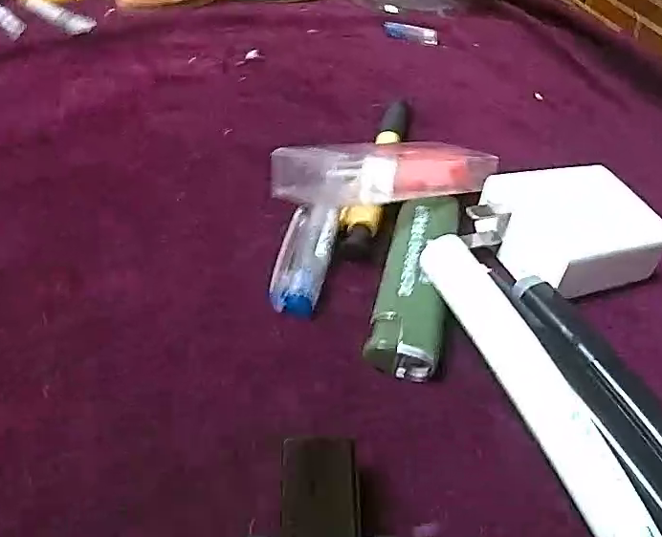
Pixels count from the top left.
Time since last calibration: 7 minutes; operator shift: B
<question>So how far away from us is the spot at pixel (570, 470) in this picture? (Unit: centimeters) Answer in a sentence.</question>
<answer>The spot at pixel (570, 470) is at a depth of 13.0 centimeters.</answer>
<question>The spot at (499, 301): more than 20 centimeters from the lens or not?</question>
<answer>No</answer>
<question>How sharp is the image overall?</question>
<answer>The image is somewhat soft and grainy, with fine details blurred.</answer>
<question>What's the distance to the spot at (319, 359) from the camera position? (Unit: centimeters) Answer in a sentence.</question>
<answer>The z-distance from the camera to the spot at (319, 359) is 16.2 centimeters.</answer>
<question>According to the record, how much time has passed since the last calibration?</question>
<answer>7 minutes</answer>
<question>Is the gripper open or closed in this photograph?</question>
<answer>This cannot be determined, as no pair of gripper fingers is clearly visible.</answer>
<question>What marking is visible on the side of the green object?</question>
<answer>It bears pale lettering along its length.</answer>
